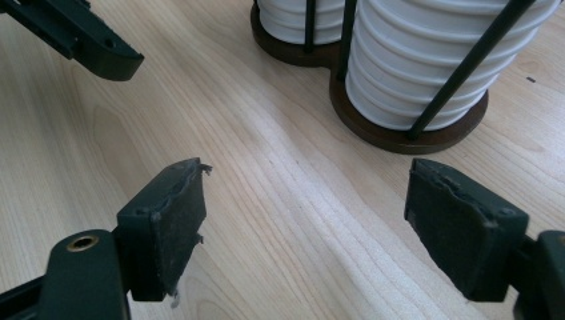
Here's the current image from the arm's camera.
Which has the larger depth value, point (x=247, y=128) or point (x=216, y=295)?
point (x=247, y=128)

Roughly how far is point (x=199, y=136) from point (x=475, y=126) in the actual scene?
18.5 cm

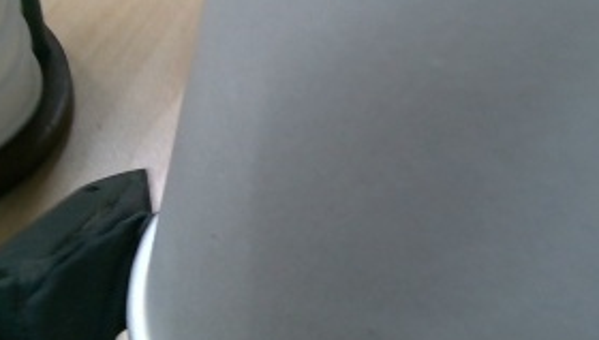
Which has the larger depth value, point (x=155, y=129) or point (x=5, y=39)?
point (x=155, y=129)

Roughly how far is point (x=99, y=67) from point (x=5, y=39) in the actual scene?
5.8 cm

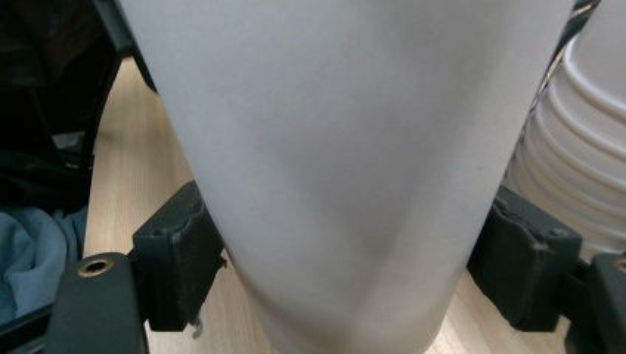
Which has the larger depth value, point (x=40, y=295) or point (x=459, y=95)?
point (x=40, y=295)

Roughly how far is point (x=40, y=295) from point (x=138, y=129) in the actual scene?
19.2 cm

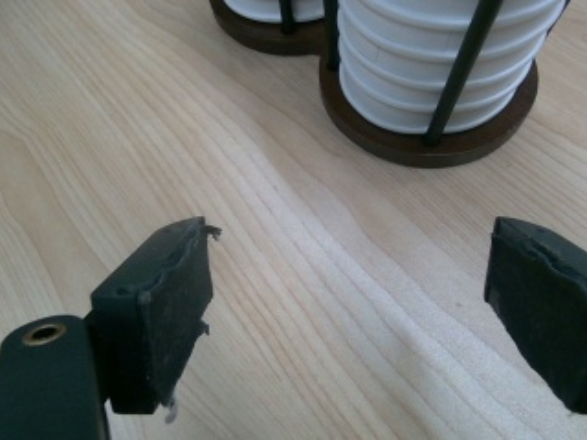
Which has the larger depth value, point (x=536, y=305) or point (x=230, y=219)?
point (x=230, y=219)

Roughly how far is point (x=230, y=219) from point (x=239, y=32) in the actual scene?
11.2 cm

